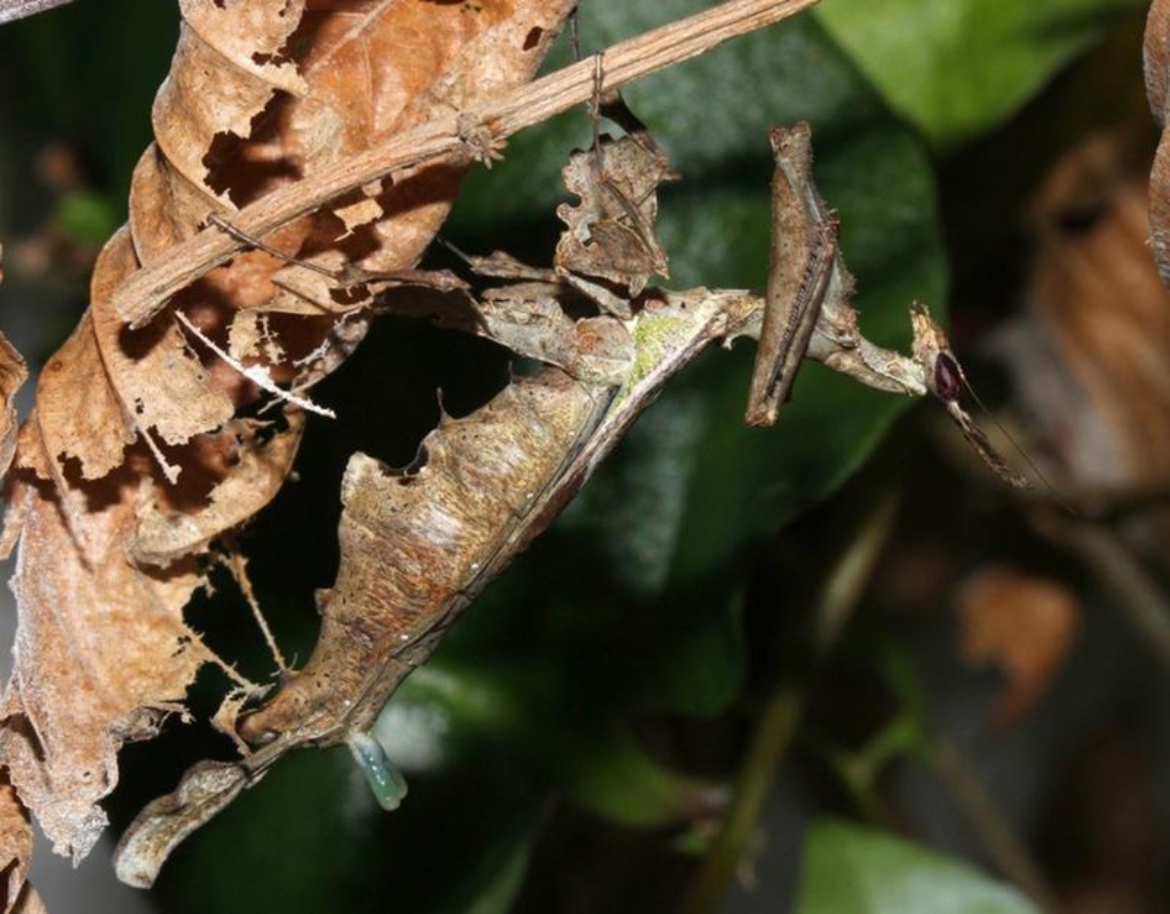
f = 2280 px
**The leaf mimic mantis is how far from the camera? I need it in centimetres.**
Around 11.8 centimetres.

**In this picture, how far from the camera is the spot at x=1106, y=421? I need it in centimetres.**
Around 19.3 centimetres.

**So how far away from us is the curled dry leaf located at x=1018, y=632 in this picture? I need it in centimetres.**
Around 19.3 centimetres.

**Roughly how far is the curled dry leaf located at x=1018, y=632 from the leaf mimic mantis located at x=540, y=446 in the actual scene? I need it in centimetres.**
Around 8.6 centimetres.

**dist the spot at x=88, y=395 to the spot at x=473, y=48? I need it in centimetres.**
Around 2.5 centimetres.

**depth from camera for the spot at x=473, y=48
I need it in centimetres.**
Around 11.2 centimetres.

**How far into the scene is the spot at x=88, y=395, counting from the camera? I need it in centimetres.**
Around 11.2 centimetres.

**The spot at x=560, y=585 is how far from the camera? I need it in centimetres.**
Around 14.0 centimetres.

